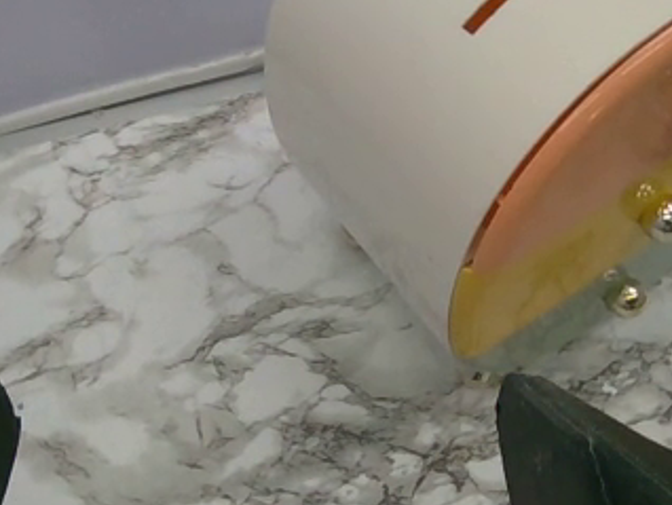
I'd like to know how much farther point [132, 434] is than point [482, 220] from where the camera is. Reply in plain English.
From the camera, point [132, 434] is more distant than point [482, 220] by 6.8 inches.

Depth reading at point [573, 9]? Reply in plain English.
The depth of point [573, 9] is 12.6 inches.

Which is closer: point [212, 271], point [569, 193]? Reply in plain English.
In the depth comparison of point [212, 271] and point [569, 193], the closer one is point [569, 193].

camera to point [645, 260] distance pls
Reply in plain English.
The distance from the camera to point [645, 260] is 18.3 inches.

From where this photo was taken, how far away is point [537, 117]? Reply in plain English.
Point [537, 117] has a depth from the camera of 12.3 inches.

